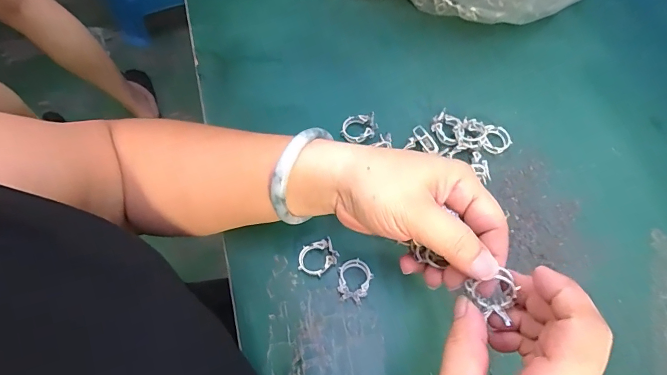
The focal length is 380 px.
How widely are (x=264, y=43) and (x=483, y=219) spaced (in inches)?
11.19

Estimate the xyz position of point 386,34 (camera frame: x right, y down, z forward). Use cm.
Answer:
(5.5, -15.8, 39.8)

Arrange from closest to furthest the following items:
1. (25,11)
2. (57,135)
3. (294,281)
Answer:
(57,135)
(294,281)
(25,11)

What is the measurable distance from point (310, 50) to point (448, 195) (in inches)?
9.42

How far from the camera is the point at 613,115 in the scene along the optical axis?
0.360 m

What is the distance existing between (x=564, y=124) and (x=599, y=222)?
0.095m

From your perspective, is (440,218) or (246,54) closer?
(440,218)

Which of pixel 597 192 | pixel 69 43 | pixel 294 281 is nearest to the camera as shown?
pixel 294 281

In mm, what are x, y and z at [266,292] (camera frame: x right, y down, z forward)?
(-52, 82, 301)

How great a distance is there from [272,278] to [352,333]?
0.246 ft

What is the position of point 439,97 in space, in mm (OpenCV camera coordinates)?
(102, -87, 369)

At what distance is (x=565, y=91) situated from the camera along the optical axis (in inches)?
14.53

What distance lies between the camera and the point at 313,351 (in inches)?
11.17

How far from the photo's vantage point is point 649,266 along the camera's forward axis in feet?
1.010

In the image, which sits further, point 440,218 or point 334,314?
point 334,314

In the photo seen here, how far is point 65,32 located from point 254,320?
0.895 m

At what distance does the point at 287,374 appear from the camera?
0.278 metres

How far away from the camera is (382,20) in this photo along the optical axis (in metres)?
0.405

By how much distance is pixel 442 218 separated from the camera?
0.205 m

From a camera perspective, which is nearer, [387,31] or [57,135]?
[57,135]

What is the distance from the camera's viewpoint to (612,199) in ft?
1.088

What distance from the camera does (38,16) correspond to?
2.618 ft

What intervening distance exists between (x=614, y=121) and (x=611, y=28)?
0.363 ft
